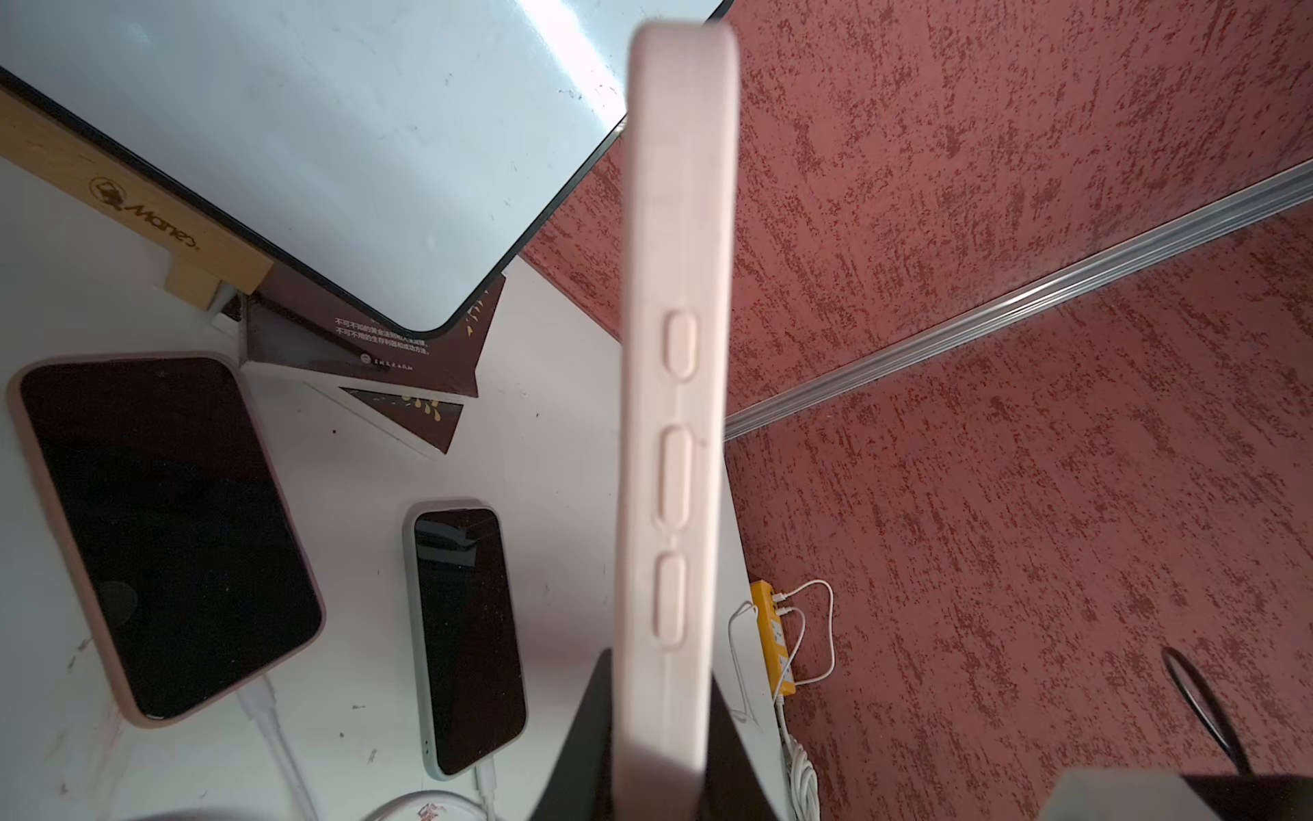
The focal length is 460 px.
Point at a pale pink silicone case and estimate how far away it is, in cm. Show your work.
Position in the image: (681, 135)
Edge pixels: (623, 419), (723, 423)
Size in pixels = sqrt((723 - 623)^2 + (423 - 419)^2) = 100 px
Actual size: about 1.1 cm
Distance from the camera = focal length * actual size / size in pixels = 460 * 1.1 / 100 = 5.1 cm
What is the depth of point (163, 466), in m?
0.208
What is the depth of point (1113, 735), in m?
0.541
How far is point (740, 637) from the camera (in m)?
0.671
